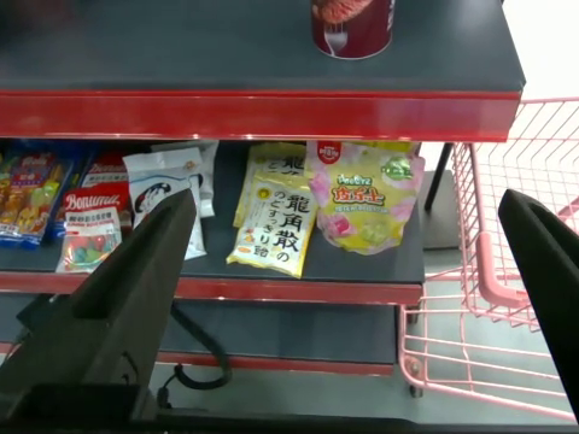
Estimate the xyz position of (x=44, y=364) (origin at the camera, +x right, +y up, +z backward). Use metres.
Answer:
(-0.041, -0.025, -0.068)

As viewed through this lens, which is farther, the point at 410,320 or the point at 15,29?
the point at 410,320

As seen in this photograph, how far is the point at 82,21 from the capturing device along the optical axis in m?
0.380

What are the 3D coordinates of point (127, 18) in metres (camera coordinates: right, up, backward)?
(-0.151, 0.186, -0.376)

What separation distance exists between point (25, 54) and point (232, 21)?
184 millimetres

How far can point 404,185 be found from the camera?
573mm

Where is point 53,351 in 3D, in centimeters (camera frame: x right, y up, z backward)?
(-4.1, -2.3, -7.1)

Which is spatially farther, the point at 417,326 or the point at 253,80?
the point at 417,326

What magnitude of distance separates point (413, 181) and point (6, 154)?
2.663 feet

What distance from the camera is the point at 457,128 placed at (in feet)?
0.993

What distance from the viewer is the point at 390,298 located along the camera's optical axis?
2.216 ft

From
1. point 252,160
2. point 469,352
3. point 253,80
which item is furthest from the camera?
point 469,352

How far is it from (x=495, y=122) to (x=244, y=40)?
0.707 ft

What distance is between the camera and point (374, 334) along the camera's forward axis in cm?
100.6

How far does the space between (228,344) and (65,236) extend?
1.609 ft

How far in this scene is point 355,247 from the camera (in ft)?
2.254

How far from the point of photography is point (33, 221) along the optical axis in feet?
2.481

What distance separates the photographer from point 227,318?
3.504 ft

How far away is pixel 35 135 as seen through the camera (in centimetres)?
35.7

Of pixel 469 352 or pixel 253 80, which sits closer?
pixel 253 80

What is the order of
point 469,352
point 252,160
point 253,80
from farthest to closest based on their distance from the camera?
1. point 469,352
2. point 252,160
3. point 253,80

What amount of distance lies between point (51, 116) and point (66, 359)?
337mm

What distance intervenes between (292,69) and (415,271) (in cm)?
46.8
